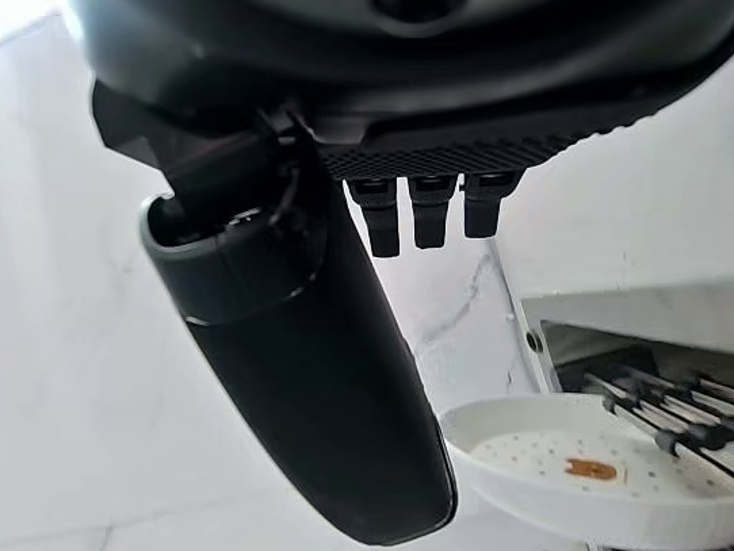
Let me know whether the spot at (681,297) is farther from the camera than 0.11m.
yes
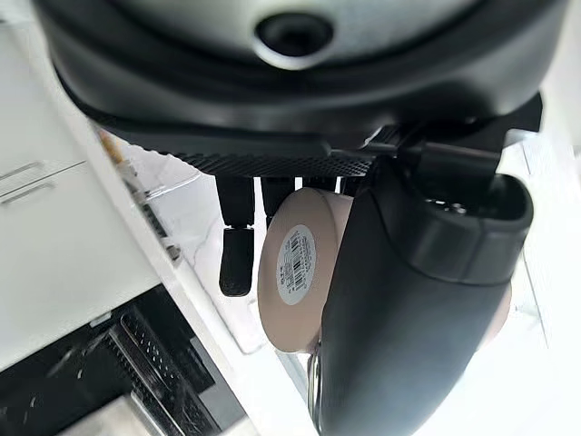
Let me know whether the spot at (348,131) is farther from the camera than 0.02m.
yes
